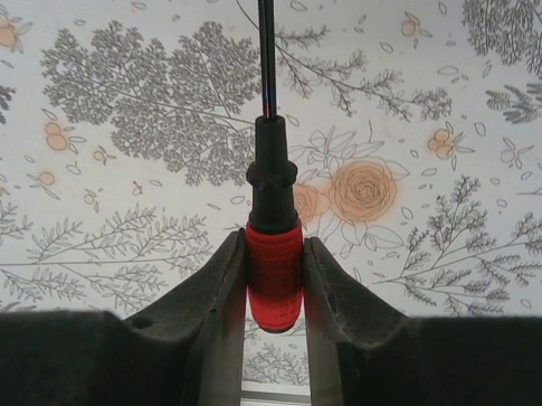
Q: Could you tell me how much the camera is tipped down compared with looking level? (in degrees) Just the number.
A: 68
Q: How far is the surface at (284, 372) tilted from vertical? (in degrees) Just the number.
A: 90
